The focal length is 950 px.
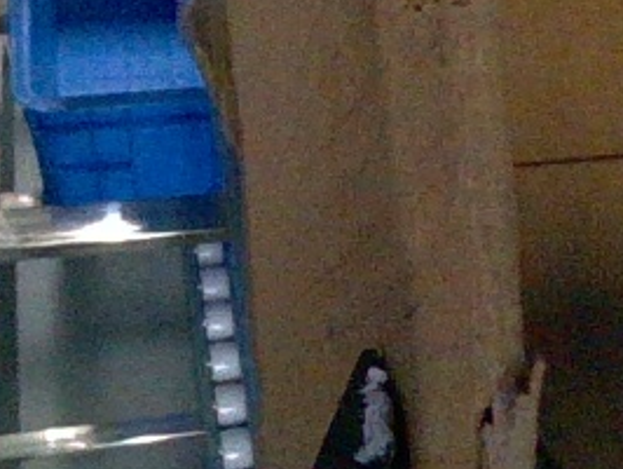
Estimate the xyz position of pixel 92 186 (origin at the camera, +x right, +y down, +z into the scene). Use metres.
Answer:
(-0.185, -0.042, 0.811)

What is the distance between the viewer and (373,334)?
3.75 inches

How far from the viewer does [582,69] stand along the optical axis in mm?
293

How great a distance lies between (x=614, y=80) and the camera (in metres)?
0.294

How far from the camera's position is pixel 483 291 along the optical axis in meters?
0.070

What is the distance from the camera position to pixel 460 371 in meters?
0.074

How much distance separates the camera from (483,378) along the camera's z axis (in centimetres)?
7.2

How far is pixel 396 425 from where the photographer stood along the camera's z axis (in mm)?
87

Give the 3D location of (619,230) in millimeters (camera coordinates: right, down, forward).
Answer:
(93, -1, 283)

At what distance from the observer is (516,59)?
0.287m

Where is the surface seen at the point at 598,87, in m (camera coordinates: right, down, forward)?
(0.091, -0.046, 0.293)

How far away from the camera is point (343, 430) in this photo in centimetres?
7.9
